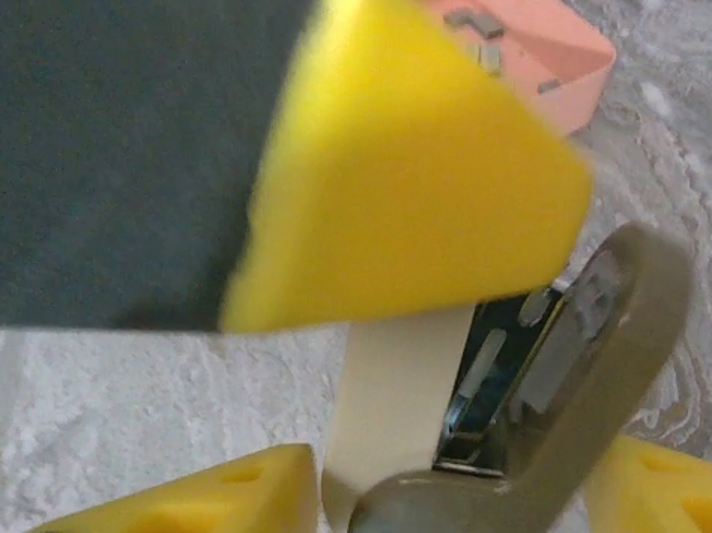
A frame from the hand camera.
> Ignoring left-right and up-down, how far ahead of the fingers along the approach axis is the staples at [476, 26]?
36 cm
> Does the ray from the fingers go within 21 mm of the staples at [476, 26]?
no
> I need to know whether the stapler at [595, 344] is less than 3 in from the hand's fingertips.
yes
